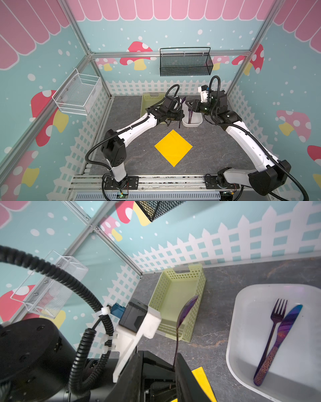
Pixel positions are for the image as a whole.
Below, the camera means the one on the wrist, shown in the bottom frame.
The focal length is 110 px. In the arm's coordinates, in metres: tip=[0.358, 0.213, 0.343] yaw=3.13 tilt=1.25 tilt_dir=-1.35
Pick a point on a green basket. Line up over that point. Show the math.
Green basket: at (202, 282)
Where the gripper would land: (226, 386)
Gap right in the image ≈ 0.036 m (measured parallel to the ground, though from here the point appears left of the landing spot)
Gap up in the image ≈ 0.317 m
Image right, in the arm's axes = (cos(yaw), sin(yaw)) = (cos(3.13), sin(3.13)) = (-1.000, 0.012)
Image up, in the arm's axes = (-sin(yaw), cos(yaw)) = (-0.012, -1.000)
Move = gap right × image right + gap up × image up = 0.036 × (-1.000, 0.012) + 0.317 × (-0.012, -1.000) = (-0.040, -0.317) m
Target = tip + move = (0.358, 0.213) + (-0.040, -0.317) = (0.318, -0.104) m
Distance to move = √((-0.040)² + (-0.317)²) = 0.320 m
Lined up before the move (within 0.02 m)? 0.320 ≥ 0.02, so no
